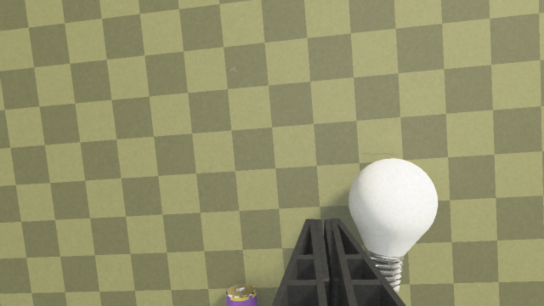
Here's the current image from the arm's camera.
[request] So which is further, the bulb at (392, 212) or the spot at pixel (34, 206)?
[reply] the spot at pixel (34, 206)
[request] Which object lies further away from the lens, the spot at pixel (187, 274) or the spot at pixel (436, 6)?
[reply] the spot at pixel (187, 274)
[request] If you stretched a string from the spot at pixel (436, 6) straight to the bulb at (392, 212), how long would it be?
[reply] around 6.6 cm
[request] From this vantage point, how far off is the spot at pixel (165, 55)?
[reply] around 15.3 cm
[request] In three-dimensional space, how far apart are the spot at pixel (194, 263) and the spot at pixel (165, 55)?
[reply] around 7.4 cm
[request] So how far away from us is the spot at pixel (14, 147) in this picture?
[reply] around 16.5 cm
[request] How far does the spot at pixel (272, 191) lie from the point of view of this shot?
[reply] around 15.3 cm
